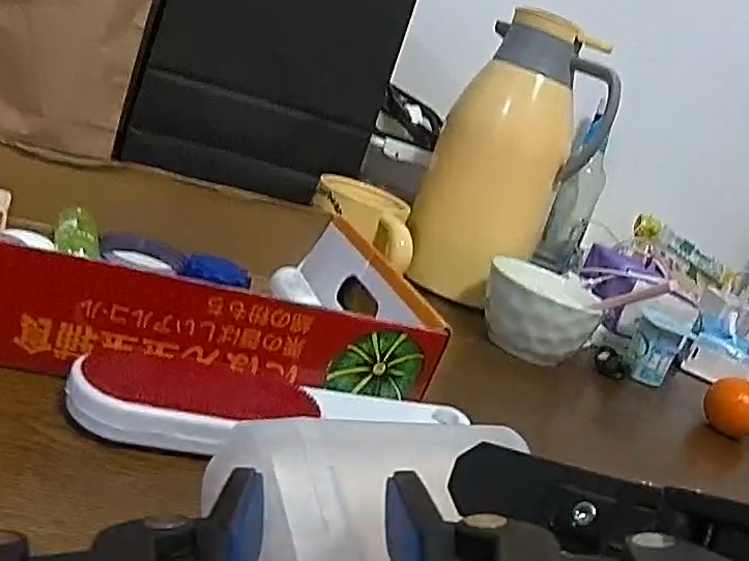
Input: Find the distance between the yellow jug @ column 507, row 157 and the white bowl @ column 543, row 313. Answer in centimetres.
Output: approx. 17.6 cm
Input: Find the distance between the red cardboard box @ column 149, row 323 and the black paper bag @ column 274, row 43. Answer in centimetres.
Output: approx. 47.1 cm
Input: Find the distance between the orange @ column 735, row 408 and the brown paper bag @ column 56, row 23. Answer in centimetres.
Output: approx. 78.6 cm
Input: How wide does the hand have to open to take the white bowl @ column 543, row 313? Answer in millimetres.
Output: approx. 103 mm
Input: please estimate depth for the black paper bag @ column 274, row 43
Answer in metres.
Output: approx. 0.770 m
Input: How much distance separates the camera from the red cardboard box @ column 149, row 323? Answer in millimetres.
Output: approx. 390 mm
